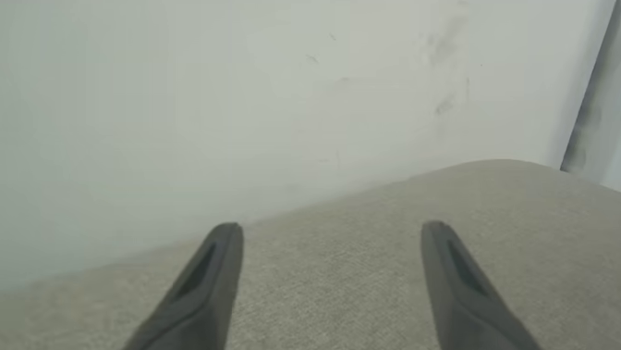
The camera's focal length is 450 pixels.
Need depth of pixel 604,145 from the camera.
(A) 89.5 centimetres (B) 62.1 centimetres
A
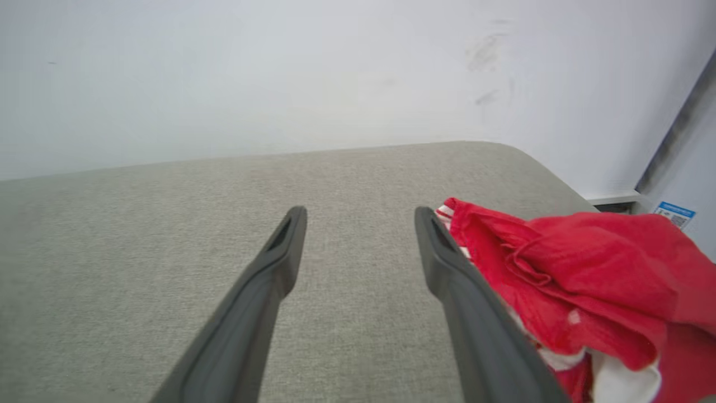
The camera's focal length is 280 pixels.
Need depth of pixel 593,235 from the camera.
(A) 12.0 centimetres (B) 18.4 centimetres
B
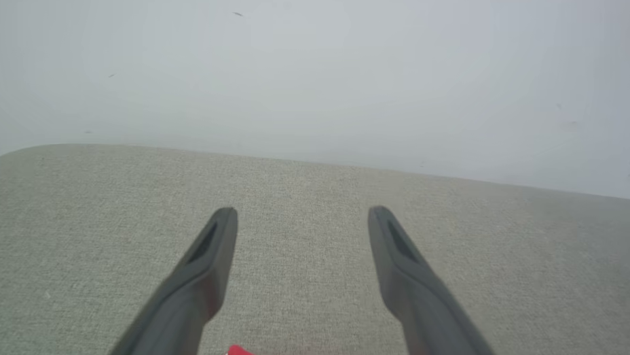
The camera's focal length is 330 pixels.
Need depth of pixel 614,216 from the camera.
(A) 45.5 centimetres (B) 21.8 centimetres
A
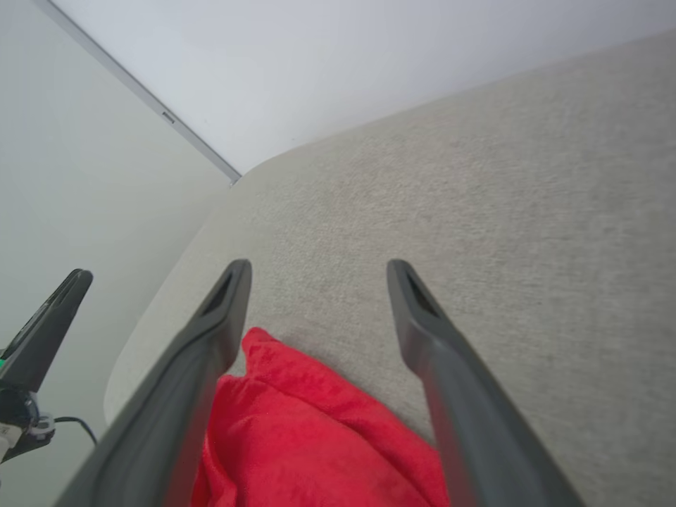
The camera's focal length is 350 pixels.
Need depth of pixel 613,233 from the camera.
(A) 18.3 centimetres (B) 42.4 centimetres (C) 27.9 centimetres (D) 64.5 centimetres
A
